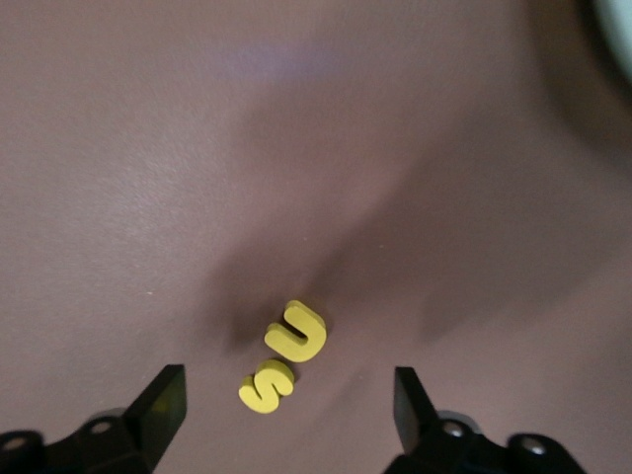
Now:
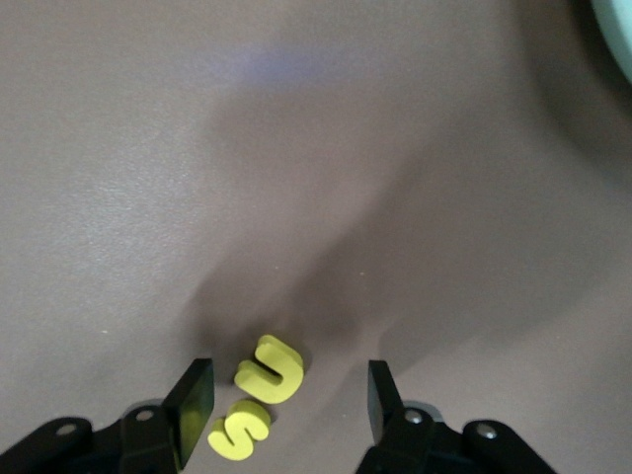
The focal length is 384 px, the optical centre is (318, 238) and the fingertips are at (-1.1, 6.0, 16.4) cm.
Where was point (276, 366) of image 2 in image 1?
[302, 328]
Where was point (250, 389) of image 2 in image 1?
[278, 348]
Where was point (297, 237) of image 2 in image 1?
[324, 212]
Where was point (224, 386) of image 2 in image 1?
[254, 346]
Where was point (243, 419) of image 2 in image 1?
[270, 375]
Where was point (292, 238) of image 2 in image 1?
[319, 213]
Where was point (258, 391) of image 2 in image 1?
[285, 350]
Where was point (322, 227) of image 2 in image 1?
[346, 204]
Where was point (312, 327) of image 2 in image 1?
[335, 295]
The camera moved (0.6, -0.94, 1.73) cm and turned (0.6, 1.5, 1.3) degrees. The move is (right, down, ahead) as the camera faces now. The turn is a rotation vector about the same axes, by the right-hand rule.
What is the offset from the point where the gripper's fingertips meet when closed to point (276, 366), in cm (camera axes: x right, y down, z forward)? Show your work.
Match in image 1: (302, 328)
Lens distortion: small
With the camera's turn undone = (302, 328) rotated by (-0.6, -1.5, -1.3) degrees = (294, 333)
Disparity in y = 333 - 366 = -33 px
Pixels from centre = 333 - 238 = 95 px
Depth = (focal length * move down - pixels from centre * move ahead) / disparity = (384 * (-0.94) - 95 * 1.73) / (-33) = (-360.96 - 164.35) / (-33) = -525.31 / (-33) = 15.9 cm
Right of the camera = (x - centre x) * depth / focal length = (276 - 318) * 15.9 / 384 = -1.7 cm
Down from the camera = (y - centre y) * depth / focal length = (366 - 238) * 15.9 / 384 = 5.3 cm
Offset = (right, down, depth) - fingertips = (-1.7, 5.3, 15.9) - (-1.1, 6.0, 16.4) = (-0.6, -0.7, -0.5) cm
Would the fingertips close on that exact spot? yes
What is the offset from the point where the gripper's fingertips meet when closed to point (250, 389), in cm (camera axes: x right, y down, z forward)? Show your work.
Match in image 1: (278, 348)
Lens distortion: small
With the camera's turn undone = (278, 348) rotated by (-0.6, -1.5, -1.3) degrees = (270, 354)
Disparity in y = 354 - 389 = -35 px
Pixels from centre = 354 - 238 = 116 px
Depth = (focal length * move down - pixels from centre * move ahead) / disparity = (384 * (-0.94) - 116 * 1.73) / (-35) = (-360.96 - 200.68) / (-35) = -561.64 / (-35) = 16.0 cm
Right of the camera = (x - centre x) * depth / focal length = (250 - 318) * 16.0 / 384 = -2.8 cm
Down from the camera = (y - centre y) * depth / focal length = (389 - 238) * 16.0 / 384 = 6.3 cm
Offset = (right, down, depth) - fingertips = (-2.8, 6.3, 16.0) - (-1.1, 6.0, 16.4) = (-1.7, 0.3, -0.4) cm
Would the fingertips close on that exact spot? yes
